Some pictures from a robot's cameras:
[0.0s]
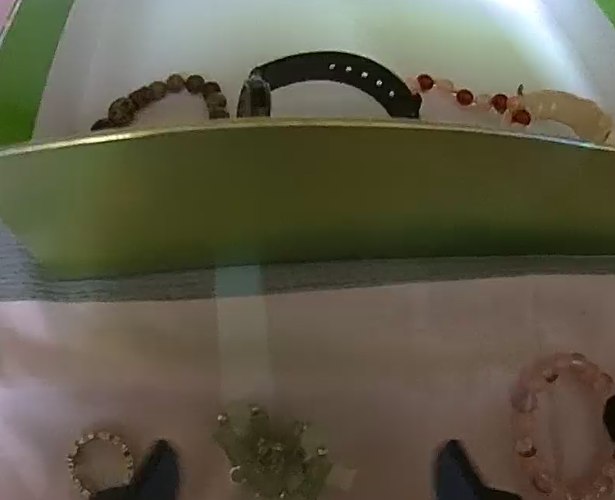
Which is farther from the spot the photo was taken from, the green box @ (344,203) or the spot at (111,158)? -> green box @ (344,203)
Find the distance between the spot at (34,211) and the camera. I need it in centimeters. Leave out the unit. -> 10.9
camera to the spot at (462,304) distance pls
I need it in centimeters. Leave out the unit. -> 16.1
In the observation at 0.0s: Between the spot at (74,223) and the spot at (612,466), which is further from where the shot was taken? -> spot at (612,466)
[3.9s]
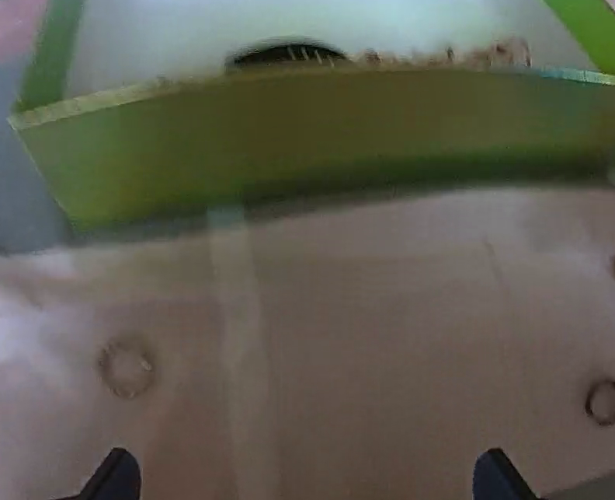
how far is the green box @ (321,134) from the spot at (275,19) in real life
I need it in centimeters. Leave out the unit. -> 14.2
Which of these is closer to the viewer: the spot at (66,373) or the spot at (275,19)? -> spot at (66,373)
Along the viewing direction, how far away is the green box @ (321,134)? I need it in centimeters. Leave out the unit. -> 17.1
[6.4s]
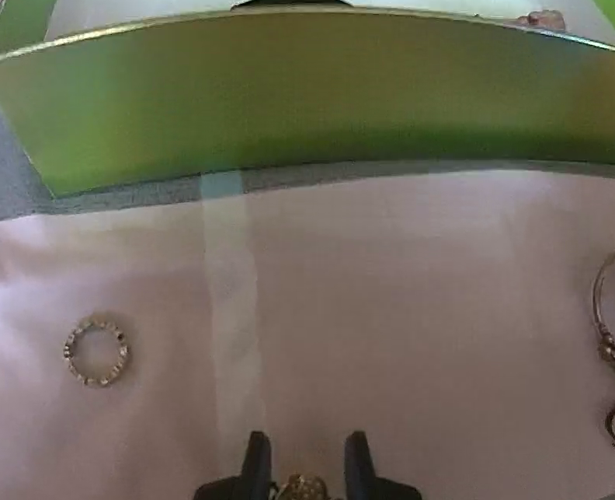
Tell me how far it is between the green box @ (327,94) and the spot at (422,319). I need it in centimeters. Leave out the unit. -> 7.9
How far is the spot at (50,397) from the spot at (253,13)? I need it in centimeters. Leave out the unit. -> 12.6
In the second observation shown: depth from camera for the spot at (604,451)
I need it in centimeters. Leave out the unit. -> 15.7
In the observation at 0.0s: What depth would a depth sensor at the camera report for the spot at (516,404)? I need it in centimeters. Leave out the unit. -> 14.8
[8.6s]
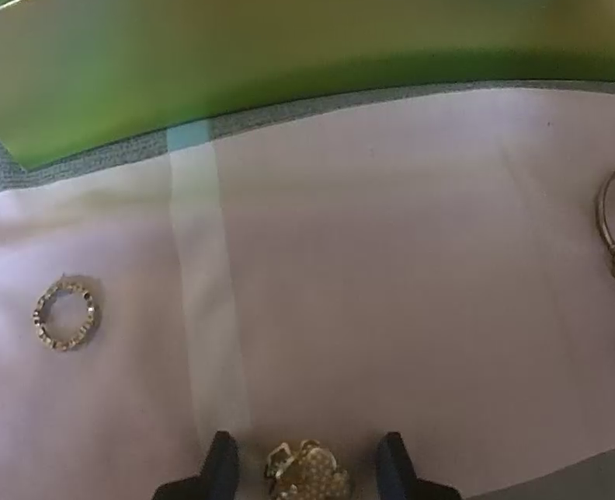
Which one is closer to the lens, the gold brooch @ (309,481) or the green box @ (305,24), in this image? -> gold brooch
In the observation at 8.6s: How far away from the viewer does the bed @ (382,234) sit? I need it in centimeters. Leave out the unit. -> 14.4
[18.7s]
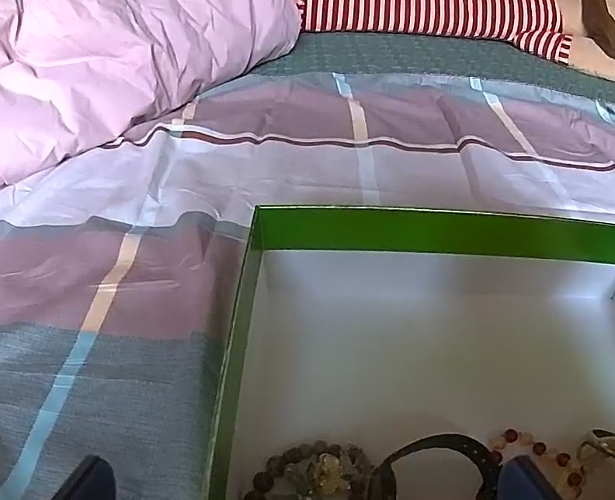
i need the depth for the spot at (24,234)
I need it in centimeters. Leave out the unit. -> 40.2
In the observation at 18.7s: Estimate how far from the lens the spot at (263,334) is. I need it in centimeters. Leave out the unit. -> 29.8
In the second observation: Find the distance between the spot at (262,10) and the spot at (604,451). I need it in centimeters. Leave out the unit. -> 29.9
